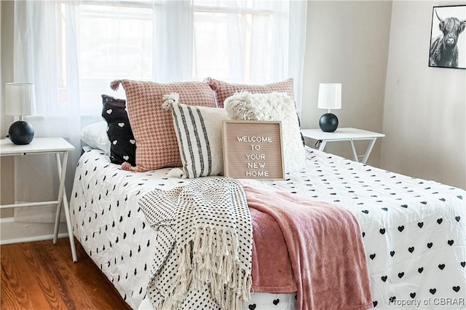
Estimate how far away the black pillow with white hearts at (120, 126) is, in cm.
294.7
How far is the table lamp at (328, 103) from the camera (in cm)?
384.6
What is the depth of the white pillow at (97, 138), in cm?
317.5
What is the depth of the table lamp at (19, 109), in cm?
293.4
